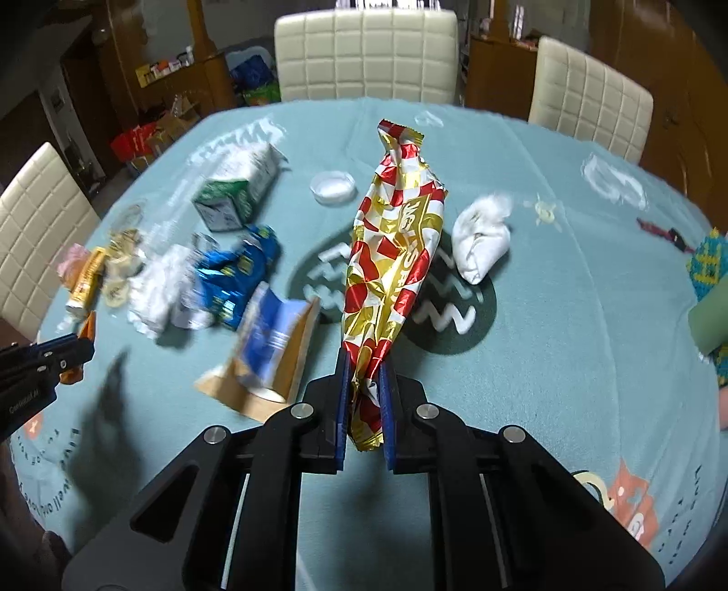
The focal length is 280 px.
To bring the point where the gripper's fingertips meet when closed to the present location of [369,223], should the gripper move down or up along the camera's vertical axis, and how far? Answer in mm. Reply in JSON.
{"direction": "up", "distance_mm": 70}

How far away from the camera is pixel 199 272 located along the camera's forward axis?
0.161 m

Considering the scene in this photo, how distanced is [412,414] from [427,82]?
605mm

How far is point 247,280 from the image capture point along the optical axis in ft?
0.572

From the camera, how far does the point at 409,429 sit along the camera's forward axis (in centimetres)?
7.2

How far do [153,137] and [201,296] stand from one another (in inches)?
94.18

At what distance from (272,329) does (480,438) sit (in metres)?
0.136

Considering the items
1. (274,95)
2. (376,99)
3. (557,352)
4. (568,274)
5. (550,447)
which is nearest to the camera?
(550,447)

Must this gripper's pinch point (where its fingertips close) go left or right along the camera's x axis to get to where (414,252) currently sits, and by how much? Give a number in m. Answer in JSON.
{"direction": "right", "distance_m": 0.022}

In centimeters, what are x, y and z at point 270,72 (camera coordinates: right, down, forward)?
(-87.9, -207.1, 193.4)

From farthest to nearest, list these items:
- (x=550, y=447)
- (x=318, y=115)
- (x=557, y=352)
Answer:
(x=318, y=115) → (x=557, y=352) → (x=550, y=447)

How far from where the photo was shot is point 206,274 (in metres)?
0.160

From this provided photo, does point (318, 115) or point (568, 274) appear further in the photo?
point (318, 115)

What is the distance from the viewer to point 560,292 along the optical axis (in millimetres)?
183

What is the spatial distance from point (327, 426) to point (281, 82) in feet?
2.228

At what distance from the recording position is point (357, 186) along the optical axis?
0.849ft

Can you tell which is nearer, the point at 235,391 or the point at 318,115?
the point at 235,391

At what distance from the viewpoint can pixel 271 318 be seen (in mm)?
171

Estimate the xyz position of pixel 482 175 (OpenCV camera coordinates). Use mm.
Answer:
(130, -127, 268)

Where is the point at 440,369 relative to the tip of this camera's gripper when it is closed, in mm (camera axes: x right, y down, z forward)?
(44, 10, 29)

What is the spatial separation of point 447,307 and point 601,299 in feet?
0.487

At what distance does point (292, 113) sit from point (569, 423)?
53.5cm

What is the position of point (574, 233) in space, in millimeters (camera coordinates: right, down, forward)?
(212, -59, 219)

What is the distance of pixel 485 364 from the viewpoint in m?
0.158

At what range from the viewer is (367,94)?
49.8 centimetres

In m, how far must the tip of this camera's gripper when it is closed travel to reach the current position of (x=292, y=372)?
0.044

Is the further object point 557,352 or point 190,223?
point 190,223
